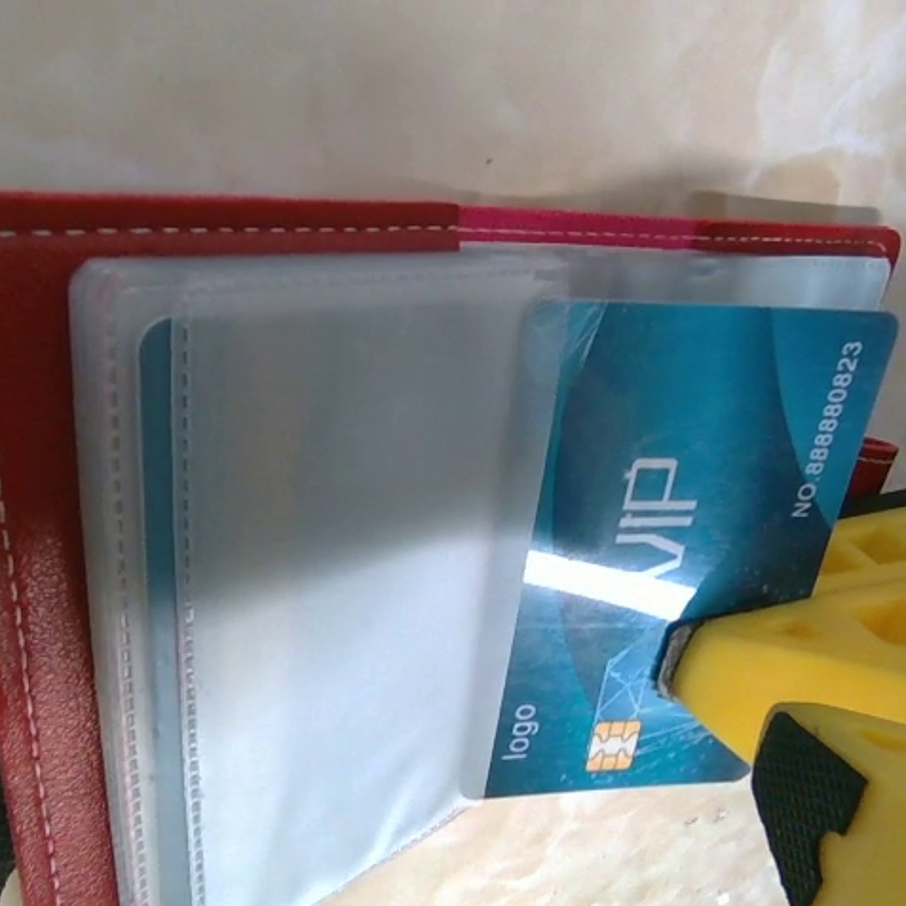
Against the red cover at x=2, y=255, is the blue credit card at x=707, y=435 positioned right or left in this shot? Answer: right
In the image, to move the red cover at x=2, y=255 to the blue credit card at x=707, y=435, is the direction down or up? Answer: down
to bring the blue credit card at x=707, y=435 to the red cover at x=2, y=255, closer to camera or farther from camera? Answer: closer
